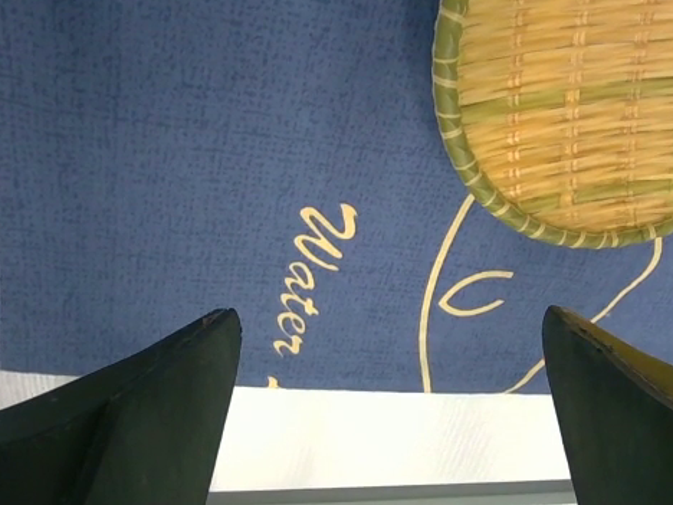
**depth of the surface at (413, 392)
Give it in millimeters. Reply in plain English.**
It's roughly 312 mm from the lens.

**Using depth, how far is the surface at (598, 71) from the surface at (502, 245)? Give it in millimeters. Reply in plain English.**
Close to 88 mm.

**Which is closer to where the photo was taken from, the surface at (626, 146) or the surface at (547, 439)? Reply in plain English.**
Going with the surface at (626, 146).

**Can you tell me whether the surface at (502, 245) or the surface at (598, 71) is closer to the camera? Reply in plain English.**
Looks like the surface at (598, 71).

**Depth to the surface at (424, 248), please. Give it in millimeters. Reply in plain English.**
About 261 mm from the camera.

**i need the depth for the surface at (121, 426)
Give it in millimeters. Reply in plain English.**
I'd say 89 mm.

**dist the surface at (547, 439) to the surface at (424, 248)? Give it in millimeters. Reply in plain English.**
Estimated: 192 mm.

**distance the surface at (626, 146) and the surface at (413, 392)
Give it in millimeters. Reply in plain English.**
Roughly 169 mm in a straight line.

